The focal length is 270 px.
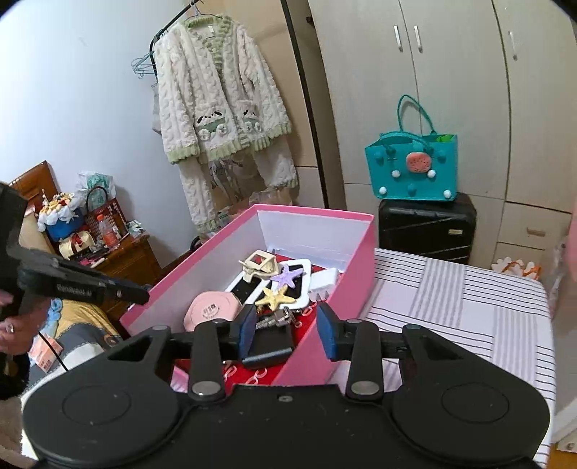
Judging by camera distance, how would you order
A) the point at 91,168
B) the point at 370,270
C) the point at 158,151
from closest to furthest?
the point at 370,270, the point at 91,168, the point at 158,151

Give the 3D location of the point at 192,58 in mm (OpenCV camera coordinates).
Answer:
(-372, -767, 826)

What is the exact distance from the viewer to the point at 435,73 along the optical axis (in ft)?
2.254

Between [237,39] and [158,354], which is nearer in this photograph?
[158,354]

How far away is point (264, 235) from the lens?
0.490 m

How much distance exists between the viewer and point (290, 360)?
0.199m

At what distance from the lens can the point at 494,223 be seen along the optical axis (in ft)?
2.819

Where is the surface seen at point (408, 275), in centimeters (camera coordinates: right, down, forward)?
(19.9, 4.1, 40.2)

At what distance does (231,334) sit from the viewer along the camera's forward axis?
0.096 m

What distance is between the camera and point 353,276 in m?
0.301

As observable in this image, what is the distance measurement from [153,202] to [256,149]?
79.8cm

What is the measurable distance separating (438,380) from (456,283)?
0.383 meters

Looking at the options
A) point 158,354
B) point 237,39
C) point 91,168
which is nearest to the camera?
point 158,354

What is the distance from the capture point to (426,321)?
0.321 m

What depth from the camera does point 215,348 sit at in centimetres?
7.7

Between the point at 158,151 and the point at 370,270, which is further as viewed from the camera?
the point at 158,151

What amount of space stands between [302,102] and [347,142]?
31.9 centimetres

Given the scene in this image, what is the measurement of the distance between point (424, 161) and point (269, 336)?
2.391 feet

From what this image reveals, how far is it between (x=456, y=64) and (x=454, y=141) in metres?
0.303

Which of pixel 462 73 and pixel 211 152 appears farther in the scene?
pixel 211 152

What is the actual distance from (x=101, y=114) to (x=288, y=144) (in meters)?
1.078

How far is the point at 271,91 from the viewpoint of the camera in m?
1.062

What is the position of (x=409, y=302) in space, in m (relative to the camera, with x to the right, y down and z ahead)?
(0.180, 0.076, 0.356)
